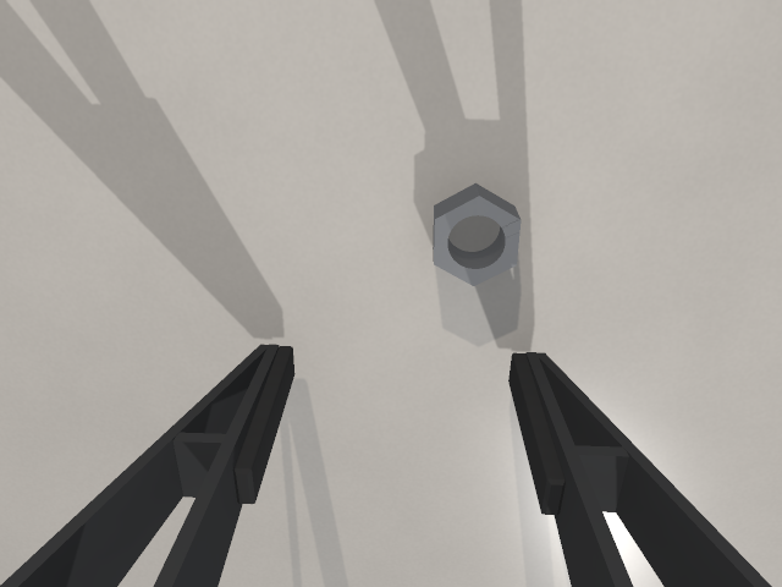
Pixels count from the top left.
- the nut gripper-relative location: Right by 1.3 cm, then up by 2.0 cm, then forward by 0.0 cm
- camera-to-pixel (18, 528) distance: 13.4 cm
- required gripper move to reach pixel (16, 434): Left by 7.8 cm, then down by 2.2 cm, then forward by 0.5 cm
- pixel (26, 517) left or right of hand: Left
